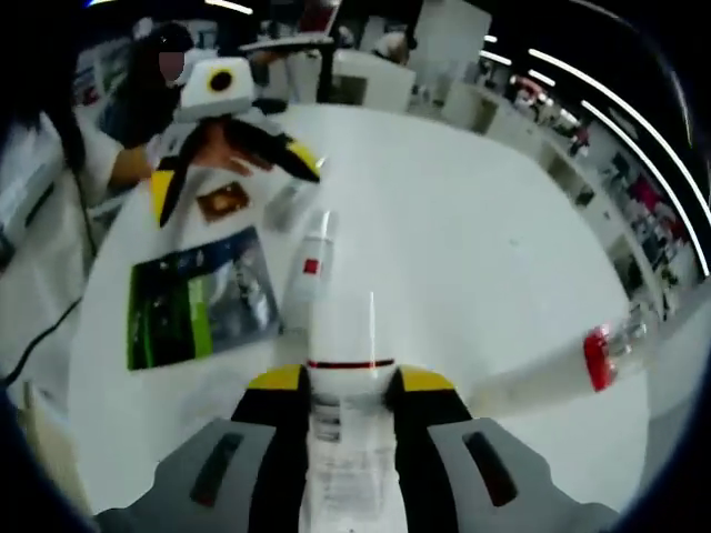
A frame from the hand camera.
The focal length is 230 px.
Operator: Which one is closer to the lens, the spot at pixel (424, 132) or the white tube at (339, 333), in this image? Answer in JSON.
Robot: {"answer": "white tube at (339, 333)"}
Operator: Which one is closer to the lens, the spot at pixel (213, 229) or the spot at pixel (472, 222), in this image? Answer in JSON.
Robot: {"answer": "spot at pixel (213, 229)"}
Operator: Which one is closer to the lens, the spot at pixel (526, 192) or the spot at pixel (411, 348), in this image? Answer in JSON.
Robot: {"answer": "spot at pixel (411, 348)"}
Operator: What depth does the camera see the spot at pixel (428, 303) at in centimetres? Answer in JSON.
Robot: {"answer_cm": 22}
